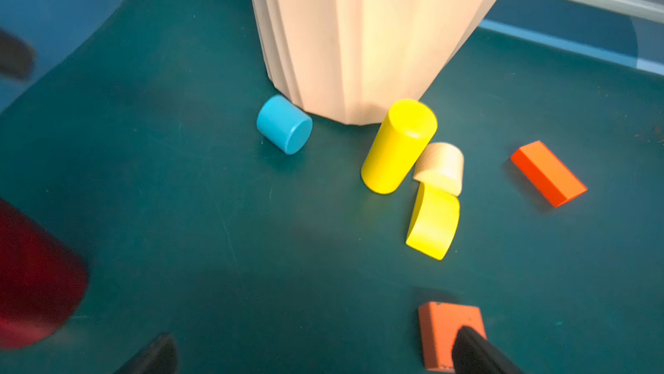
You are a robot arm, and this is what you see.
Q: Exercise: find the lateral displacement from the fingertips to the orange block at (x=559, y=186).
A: right by 18.6 cm
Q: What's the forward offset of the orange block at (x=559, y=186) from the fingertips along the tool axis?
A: 12.1 cm
